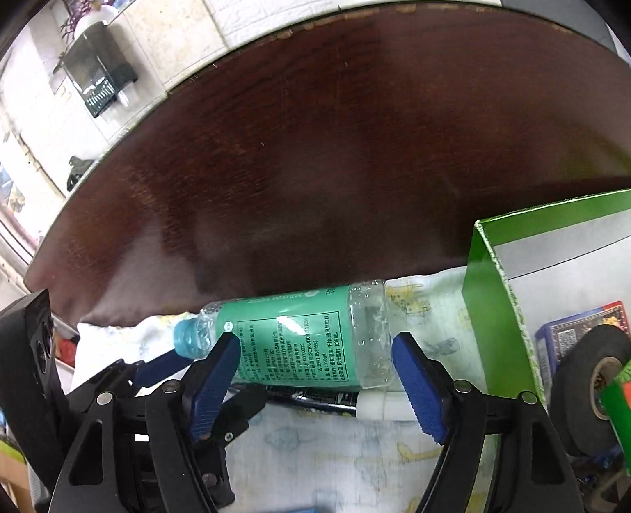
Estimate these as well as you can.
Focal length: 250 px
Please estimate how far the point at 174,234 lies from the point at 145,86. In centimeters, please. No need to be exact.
About 63 cm.
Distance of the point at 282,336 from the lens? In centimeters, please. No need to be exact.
The camera is 11 cm from the point at 282,336.
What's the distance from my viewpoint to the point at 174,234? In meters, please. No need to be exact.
Close to 0.13 m.
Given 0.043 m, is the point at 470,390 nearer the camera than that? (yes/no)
No
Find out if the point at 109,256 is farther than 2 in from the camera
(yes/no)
Yes
